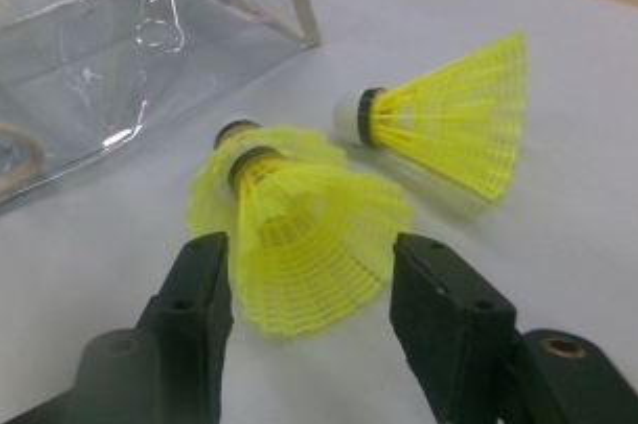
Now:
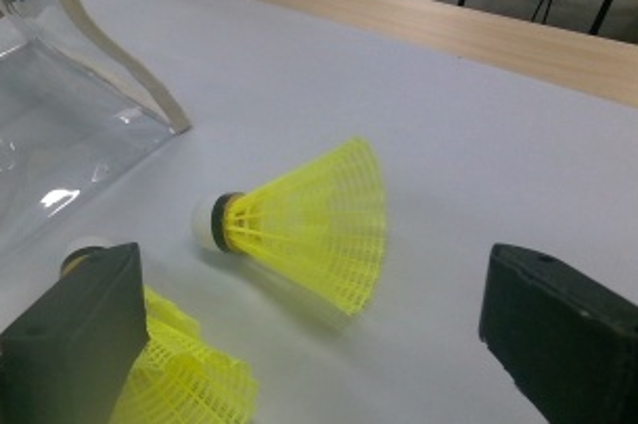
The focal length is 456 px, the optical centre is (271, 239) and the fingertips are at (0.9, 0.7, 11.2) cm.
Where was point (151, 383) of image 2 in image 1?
[298, 236]
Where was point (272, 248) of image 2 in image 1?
[415, 138]
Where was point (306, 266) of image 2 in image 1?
[446, 156]
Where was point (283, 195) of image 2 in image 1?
[433, 87]
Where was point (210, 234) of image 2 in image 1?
[354, 122]
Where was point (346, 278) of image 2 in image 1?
[482, 173]
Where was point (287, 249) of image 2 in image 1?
[430, 139]
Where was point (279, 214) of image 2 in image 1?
[426, 104]
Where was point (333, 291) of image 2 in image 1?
[472, 179]
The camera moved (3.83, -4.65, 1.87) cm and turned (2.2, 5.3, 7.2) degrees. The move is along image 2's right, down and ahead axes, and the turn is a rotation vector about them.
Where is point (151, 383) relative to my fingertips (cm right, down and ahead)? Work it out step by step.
In image 1: (298, 236)
Lens distortion: small
With the camera's turn undone = (298, 236) rotated by (-2.2, -5.3, -7.2) degrees = (256, 253)
Parallax in y = 253 - 383 = -130 px
Pixels from centre = 253 - 239 = 14 px
Depth = (focal length * move down - pixels from centre * move ahead) / parallax = (456 * (-4.65) - 14 * 1.87) / (-130) = (-2120.4 - 26.18) / (-130) = -2146.58 / (-130) = 16.5 cm
Right of the camera = (x - centre x) * depth / focal length = (151 - 271) * 16.5 / 456 = -4.3 cm
Down from the camera = (y - centre y) * depth / focal length = (383 - 239) * 16.5 / 456 = 5.2 cm
From the fingertips = (right, down, depth) - fingertips = (-4.3, 5.2, 16.5) - (0.9, 0.7, 11.2) = (-5.2, 4.5, 5.3) cm
If I closed now, would that point be between the fingertips? no
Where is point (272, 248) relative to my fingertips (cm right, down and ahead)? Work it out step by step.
In image 1: (415, 138)
Lens distortion: small
With the camera's turn undone = (415, 138) rotated by (-2.2, -5.3, -7.2) degrees = (357, 144)
Parallax in y = 144 - 248 = -104 px
Pixels from centre = 144 - 239 = -95 px
Depth = (focal length * move down - pixels from centre * move ahead) / parallax = (456 * (-4.65) - (-95) * 1.87) / (-104) = (-2120.4 - (-177.65)) / (-104) = -1942.75 / (-104) = 18.7 cm
Right of the camera = (x - centre x) * depth / focal length = (272 - 271) * 18.7 / 456 = 0.0 cm
Down from the camera = (y - centre y) * depth / focal length = (248 - 239) * 18.7 / 456 = 0.4 cm
From the fingertips = (right, down, depth) - fingertips = (0.0, 0.4, 18.7) - (0.9, 0.7, 11.2) = (-0.9, -0.3, 7.5) cm
If I closed now, would that point be between the fingertips? no
